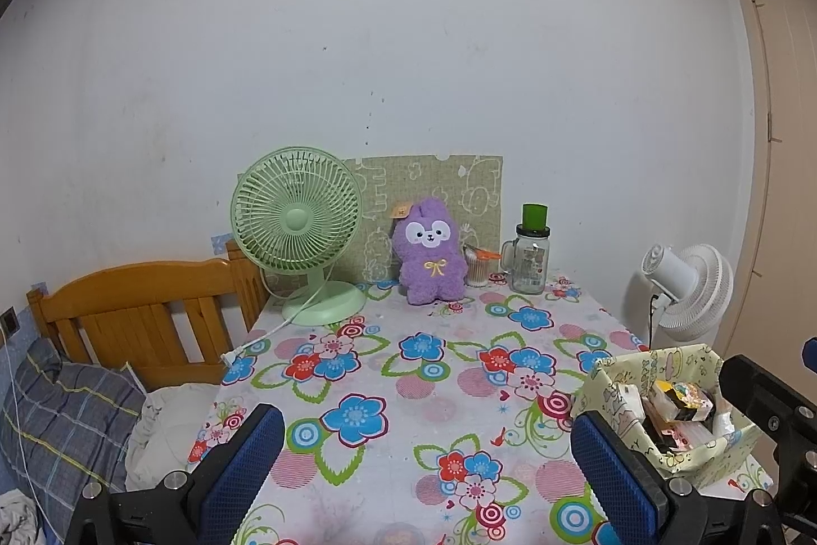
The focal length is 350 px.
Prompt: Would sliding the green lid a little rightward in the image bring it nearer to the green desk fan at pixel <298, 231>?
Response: no

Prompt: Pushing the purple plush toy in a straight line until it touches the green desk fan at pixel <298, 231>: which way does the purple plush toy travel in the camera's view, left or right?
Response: left

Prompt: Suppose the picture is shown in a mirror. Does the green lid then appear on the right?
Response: no

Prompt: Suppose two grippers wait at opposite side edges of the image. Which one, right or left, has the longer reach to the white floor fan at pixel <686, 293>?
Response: left

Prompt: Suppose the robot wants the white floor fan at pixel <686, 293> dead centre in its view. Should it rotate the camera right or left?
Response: right

